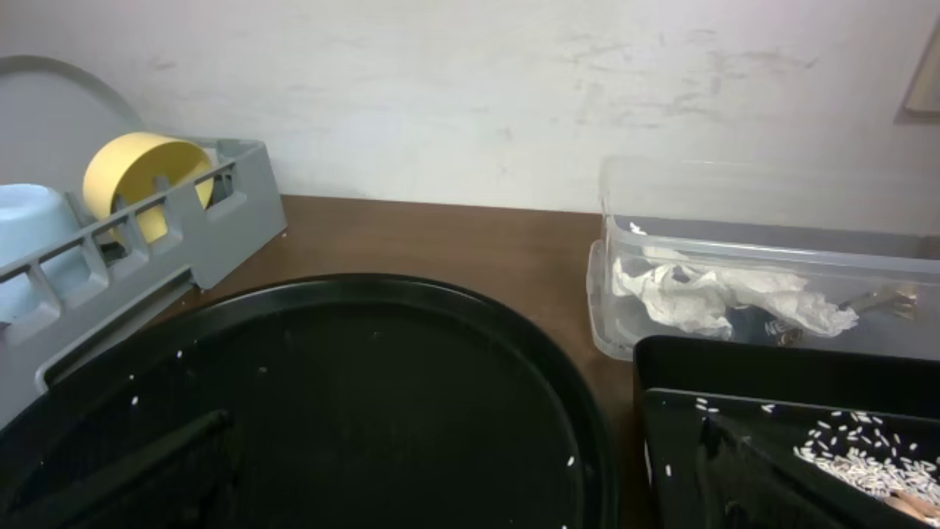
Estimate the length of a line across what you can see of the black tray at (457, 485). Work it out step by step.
True size ≈ 35.4 cm
Edges: (35, 401), (594, 401)
Size in pixels = 594 - 35 = 559 px
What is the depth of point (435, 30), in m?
0.530
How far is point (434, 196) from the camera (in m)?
0.636
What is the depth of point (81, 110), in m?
0.493
